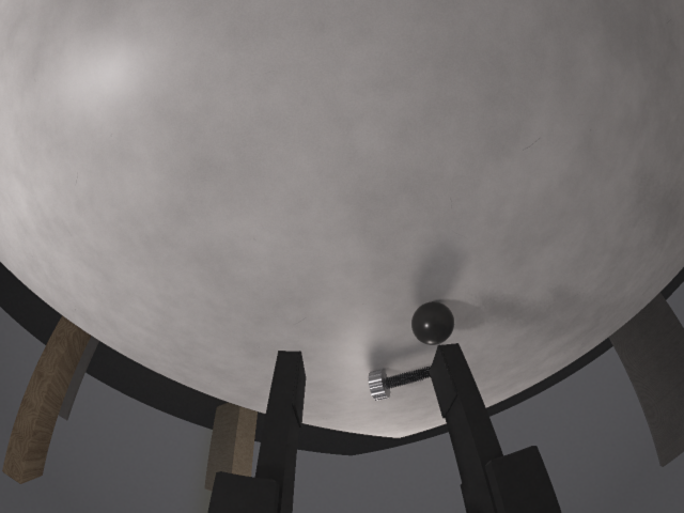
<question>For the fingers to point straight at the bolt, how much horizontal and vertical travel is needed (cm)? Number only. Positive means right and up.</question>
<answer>[3.9, -17.5]</answer>
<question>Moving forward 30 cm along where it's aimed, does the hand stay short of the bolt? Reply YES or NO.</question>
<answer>NO</answer>
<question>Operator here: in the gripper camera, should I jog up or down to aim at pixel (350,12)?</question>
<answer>up</answer>
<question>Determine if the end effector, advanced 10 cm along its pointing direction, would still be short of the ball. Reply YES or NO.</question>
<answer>NO</answer>
